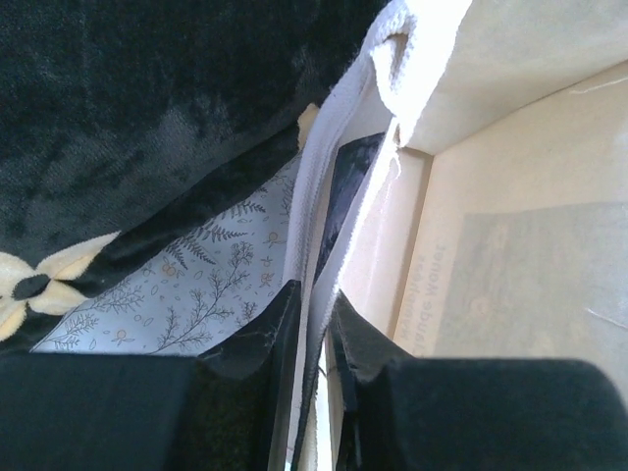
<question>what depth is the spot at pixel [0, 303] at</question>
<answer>25.5 centimeters</answer>
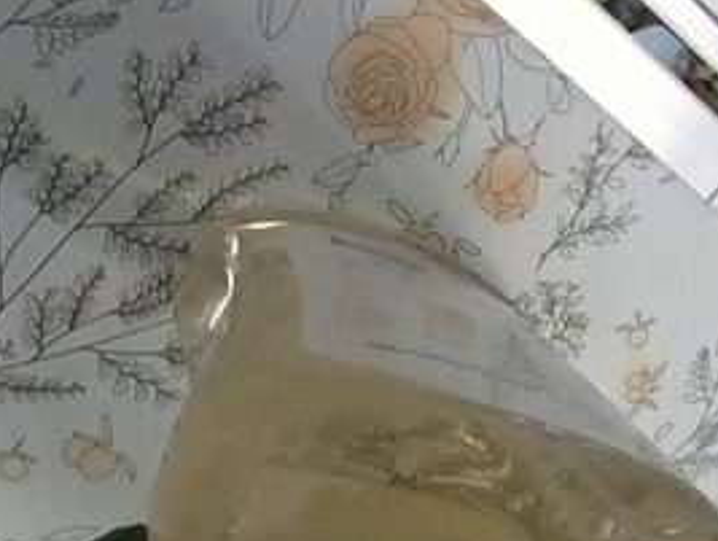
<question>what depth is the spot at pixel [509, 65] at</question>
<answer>26.3 centimeters</answer>
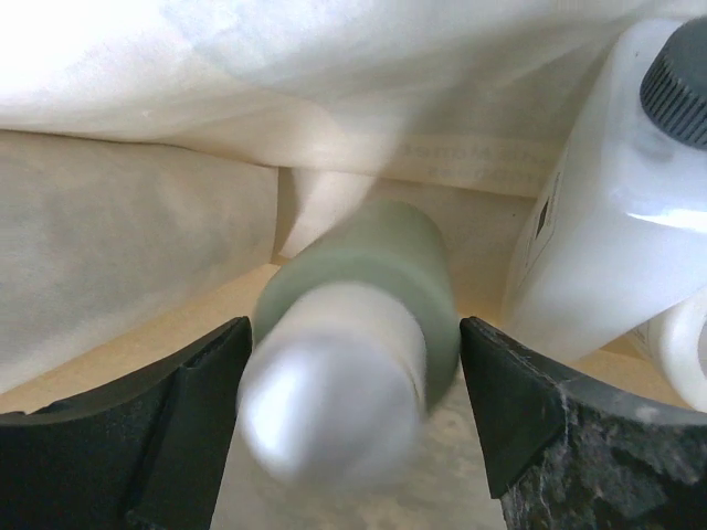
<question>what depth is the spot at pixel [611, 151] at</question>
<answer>11.6 centimeters</answer>
